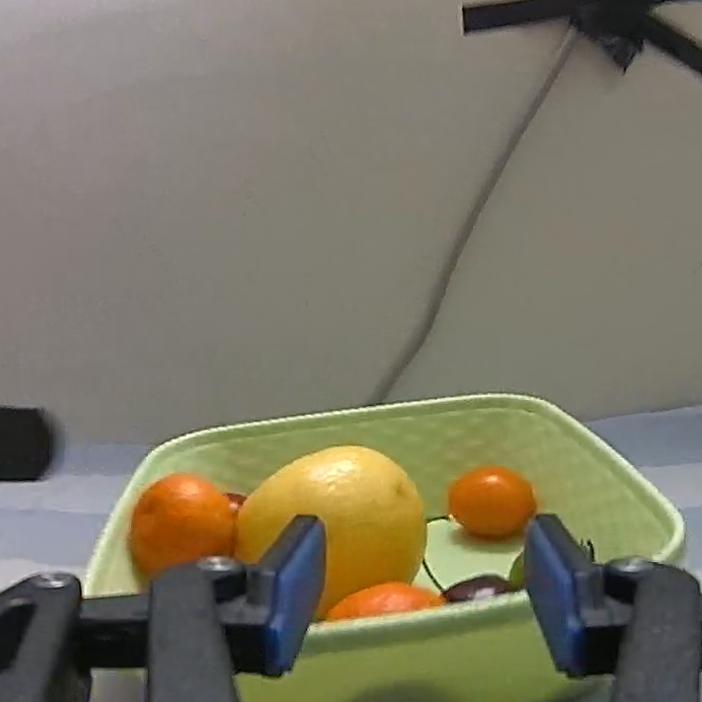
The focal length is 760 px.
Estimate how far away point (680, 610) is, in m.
0.084
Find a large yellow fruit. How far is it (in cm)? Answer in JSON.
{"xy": [369, 505], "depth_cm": 22.8}
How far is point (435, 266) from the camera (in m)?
0.452
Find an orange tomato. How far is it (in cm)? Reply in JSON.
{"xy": [492, 500], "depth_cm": 29.5}
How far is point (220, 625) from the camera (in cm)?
8.1
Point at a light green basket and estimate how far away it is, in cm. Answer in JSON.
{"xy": [453, 666], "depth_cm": 17.7}
